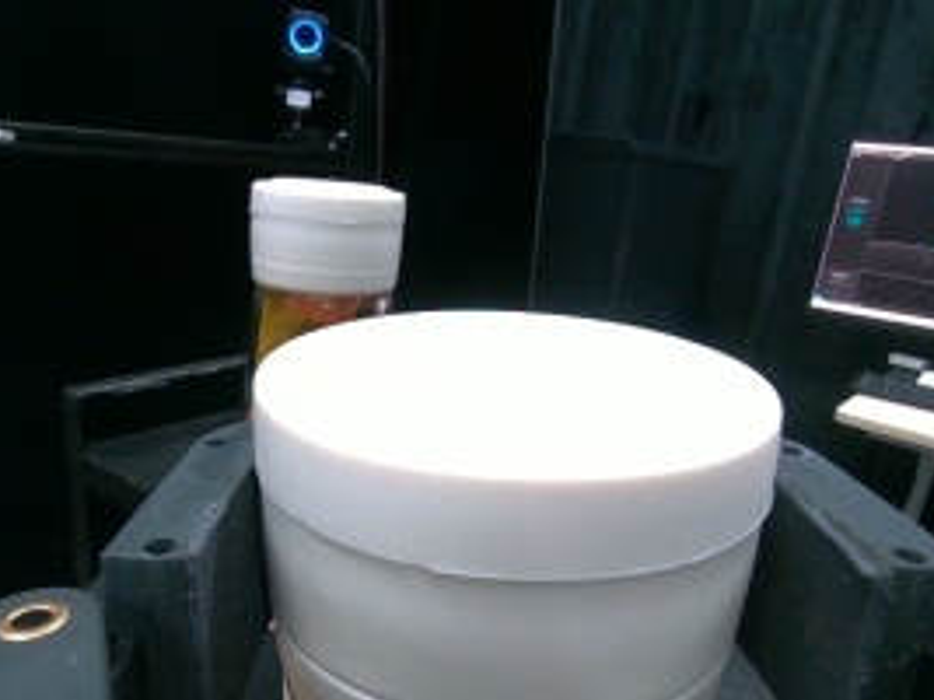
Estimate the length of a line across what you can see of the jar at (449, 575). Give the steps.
True size ~ 4.8 cm
Opposite edges: (271, 575), (750, 575)
Size in pixels = 750 - 271 = 479 px
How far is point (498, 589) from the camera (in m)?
0.06
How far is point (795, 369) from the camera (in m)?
2.05
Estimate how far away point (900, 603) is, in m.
0.07
